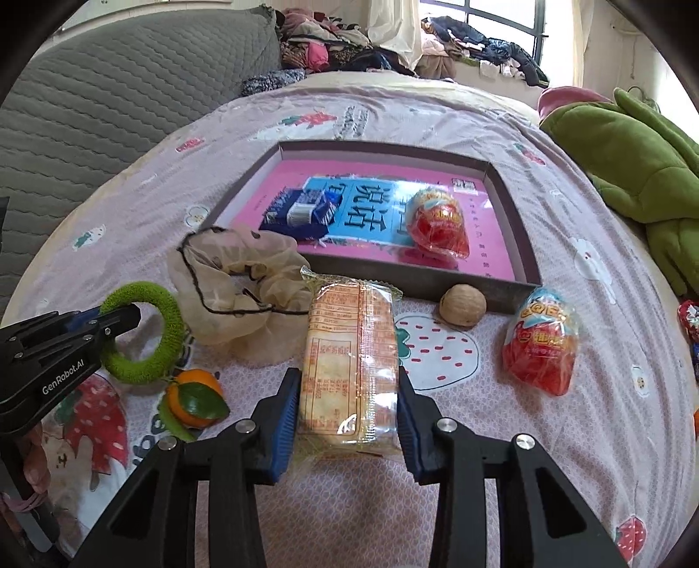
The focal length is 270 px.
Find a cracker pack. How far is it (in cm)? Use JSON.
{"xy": [349, 354], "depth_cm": 10.5}
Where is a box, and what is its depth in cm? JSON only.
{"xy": [419, 286], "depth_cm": 18.8}
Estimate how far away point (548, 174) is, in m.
0.34
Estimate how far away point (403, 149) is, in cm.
30.7
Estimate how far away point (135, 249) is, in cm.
23.8
